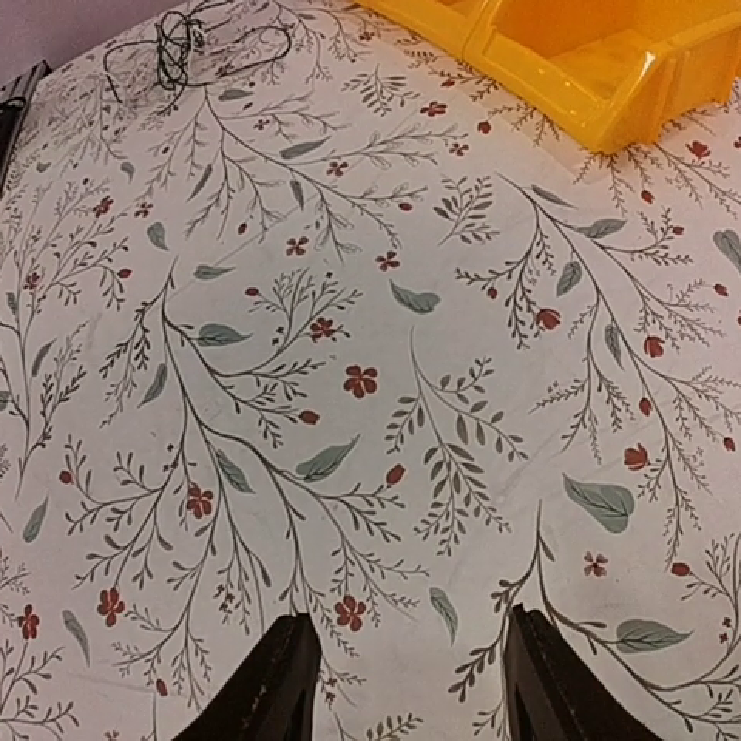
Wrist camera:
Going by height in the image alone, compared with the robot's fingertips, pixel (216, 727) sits lower.
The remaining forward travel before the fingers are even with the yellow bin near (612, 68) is 31.6 centimetres.
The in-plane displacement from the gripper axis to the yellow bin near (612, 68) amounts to 15.3 centimetres to the right and 14.7 centimetres up.
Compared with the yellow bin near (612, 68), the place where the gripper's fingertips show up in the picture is lower.
